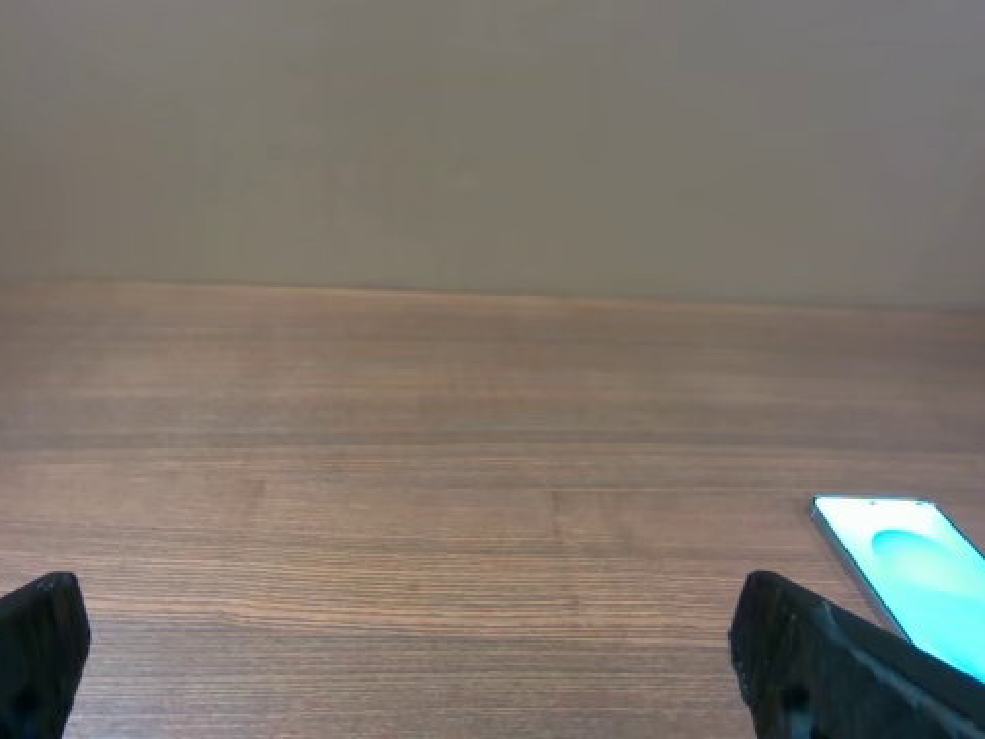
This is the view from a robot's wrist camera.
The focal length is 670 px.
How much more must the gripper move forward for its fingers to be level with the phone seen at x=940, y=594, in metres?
approx. 0.167m

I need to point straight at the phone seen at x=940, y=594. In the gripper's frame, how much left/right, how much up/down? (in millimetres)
right by 253mm, down by 164mm

